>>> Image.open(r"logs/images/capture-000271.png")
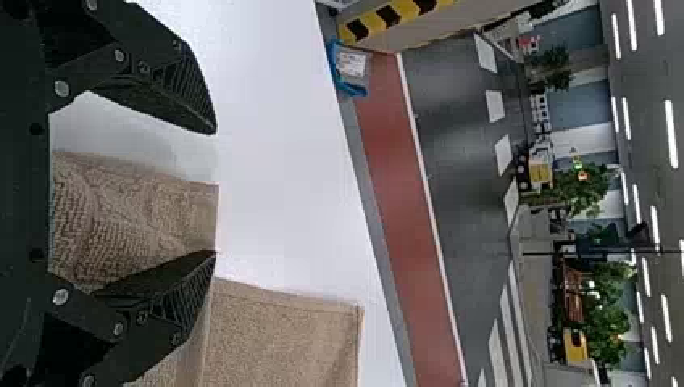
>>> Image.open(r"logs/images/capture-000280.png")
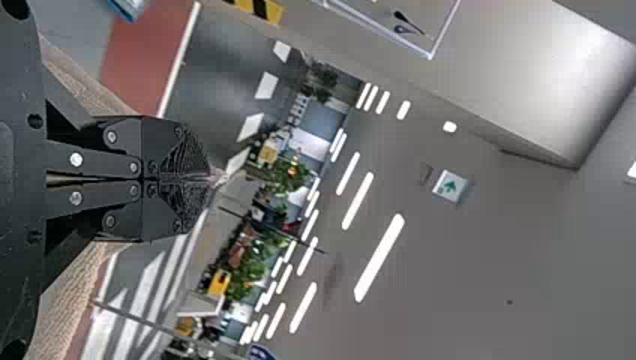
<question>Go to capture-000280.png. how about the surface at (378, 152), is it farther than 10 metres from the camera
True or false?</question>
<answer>False</answer>
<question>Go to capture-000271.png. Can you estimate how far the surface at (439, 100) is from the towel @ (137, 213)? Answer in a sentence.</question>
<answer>I'd say 3.71 metres.</answer>
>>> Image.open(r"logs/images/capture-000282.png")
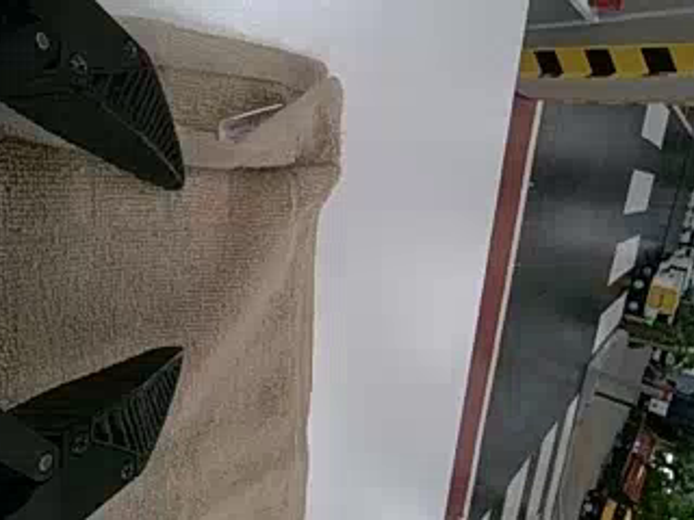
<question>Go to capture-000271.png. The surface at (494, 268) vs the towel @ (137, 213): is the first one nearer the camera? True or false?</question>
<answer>False</answer>
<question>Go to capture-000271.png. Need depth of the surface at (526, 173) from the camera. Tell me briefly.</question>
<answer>7.82 metres from the camera.</answer>
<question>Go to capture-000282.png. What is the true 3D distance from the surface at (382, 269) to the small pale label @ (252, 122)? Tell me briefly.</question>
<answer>About 0.15 metres, straight-line.</answer>
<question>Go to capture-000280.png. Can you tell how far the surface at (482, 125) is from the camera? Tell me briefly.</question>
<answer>Around 2.01 metres.</answer>
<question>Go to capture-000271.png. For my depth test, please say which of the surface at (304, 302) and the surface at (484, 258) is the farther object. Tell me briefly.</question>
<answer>Farther: the surface at (484, 258)</answer>
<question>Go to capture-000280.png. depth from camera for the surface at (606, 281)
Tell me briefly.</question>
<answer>1.47 metres, roughly.</answer>
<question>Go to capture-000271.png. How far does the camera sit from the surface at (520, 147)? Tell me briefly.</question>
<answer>Looks like 8.88 metres.</answer>
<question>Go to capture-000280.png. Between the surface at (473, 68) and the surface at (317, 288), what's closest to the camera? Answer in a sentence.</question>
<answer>It looks like the surface at (473, 68) is nearer.</answer>
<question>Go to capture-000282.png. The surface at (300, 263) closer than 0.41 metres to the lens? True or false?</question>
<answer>True</answer>
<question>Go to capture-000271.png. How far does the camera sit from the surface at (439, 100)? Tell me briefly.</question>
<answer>Estimated at 3.58 metres.</answer>
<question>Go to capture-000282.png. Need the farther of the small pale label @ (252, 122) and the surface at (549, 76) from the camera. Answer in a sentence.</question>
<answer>It would be the surface at (549, 76).</answer>
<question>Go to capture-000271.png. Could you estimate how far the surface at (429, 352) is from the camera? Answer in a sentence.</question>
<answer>The depth is 2.55 metres.</answer>
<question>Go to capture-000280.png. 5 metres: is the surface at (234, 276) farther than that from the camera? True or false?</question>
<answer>True</answer>
